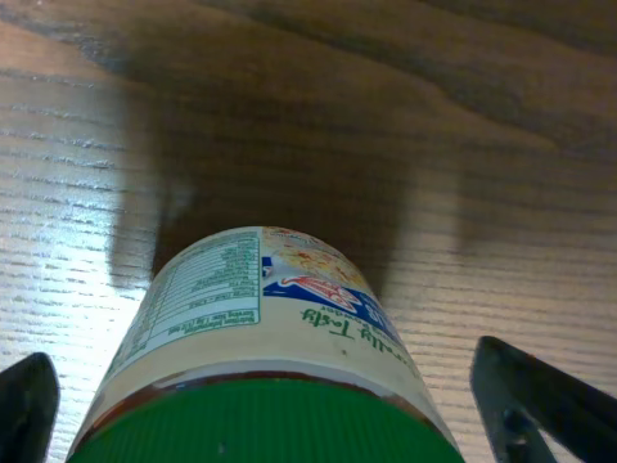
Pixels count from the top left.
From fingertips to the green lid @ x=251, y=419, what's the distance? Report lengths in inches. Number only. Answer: 1.7
